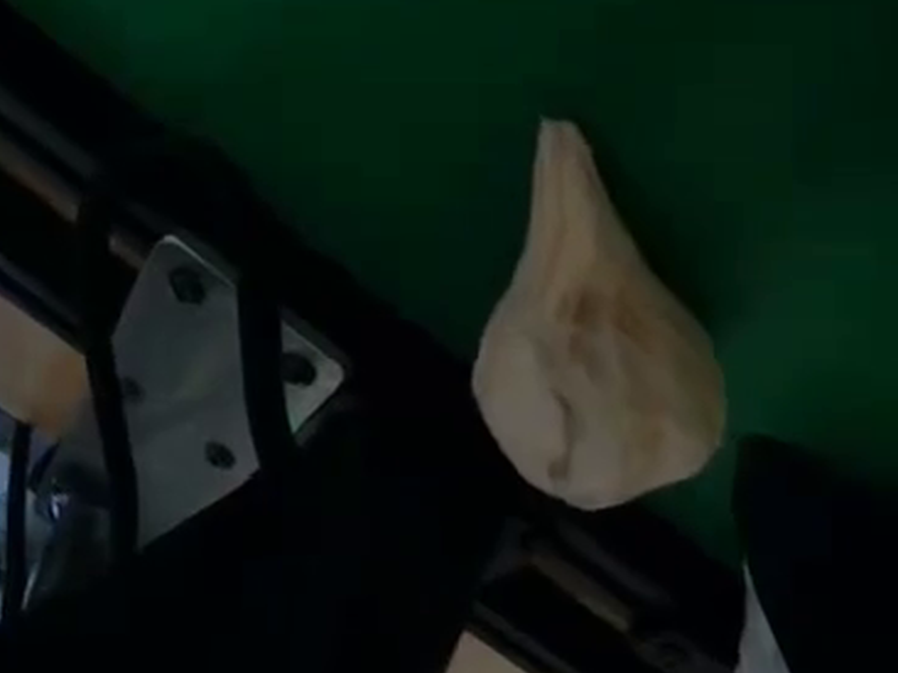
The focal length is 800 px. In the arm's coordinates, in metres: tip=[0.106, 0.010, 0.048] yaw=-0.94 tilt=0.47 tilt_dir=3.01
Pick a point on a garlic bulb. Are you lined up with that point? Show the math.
Garlic bulb: at (599, 354)
Going straight down, the gripper lands at: (622, 297)
Error right in the image ≈ -0.002 m
Error up in the image ≈ -0.007 m
Image right, in the arm's axes = (cos(yaw), sin(yaw)) = (cos(-0.94), sin(-0.94)) = (0.590, -0.808)
Image up, in the arm's axes = (-sin(yaw), cos(yaw)) = (0.808, 0.590)
Move = error right × image right + error up × image up = -0.002 × (0.590, -0.808) + (-0.007) × (0.808, 0.590) = (-0.007, -0.003) m
Goal = tip + move = (0.106, 0.010) + (-0.007, -0.003) = (0.099, 0.007) m
Length of the move = √((-0.007)² + (-0.003)²) = 0.008 m
Lined up (within 0.02 m)? 0.008 < 0.02, so yes
